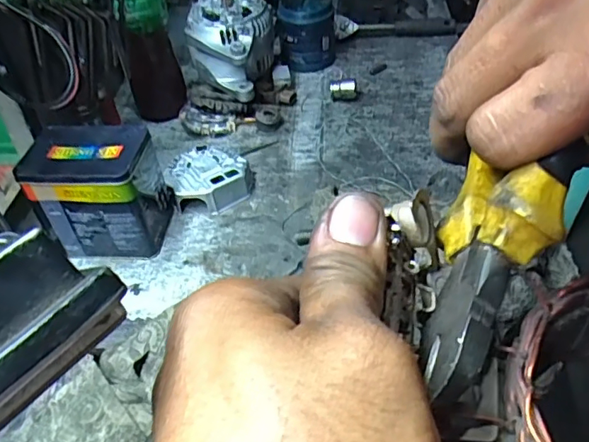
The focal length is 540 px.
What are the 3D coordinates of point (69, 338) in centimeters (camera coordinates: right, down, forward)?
(-4.6, 2.4, 11.1)

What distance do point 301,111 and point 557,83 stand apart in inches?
28.09

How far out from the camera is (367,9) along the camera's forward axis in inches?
41.86

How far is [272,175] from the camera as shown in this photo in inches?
28.96

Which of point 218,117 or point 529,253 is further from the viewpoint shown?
point 218,117

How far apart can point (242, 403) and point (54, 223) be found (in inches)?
22.06

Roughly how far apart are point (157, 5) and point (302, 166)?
295mm

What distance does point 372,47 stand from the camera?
99.1 centimetres

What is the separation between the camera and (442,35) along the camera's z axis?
3.230 feet

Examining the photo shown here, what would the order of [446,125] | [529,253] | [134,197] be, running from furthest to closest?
[134,197] > [446,125] > [529,253]

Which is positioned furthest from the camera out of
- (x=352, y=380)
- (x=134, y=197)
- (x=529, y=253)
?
(x=134, y=197)

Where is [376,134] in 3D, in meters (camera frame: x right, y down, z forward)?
(0.119, -0.126, 0.780)

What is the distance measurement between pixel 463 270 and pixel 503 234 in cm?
1.9

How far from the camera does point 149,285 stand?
60.6 cm

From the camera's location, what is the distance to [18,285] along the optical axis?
0.111m

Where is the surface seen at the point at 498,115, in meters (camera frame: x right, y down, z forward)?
(0.061, -0.031, 0.161)

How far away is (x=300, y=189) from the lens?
0.706 meters

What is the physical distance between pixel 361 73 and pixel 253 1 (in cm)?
21.8

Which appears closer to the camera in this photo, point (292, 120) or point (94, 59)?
point (94, 59)

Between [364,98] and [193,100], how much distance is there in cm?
27.0

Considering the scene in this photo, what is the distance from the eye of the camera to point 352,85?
0.848 m

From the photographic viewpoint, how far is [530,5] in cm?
15.5

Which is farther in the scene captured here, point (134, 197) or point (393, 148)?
point (393, 148)
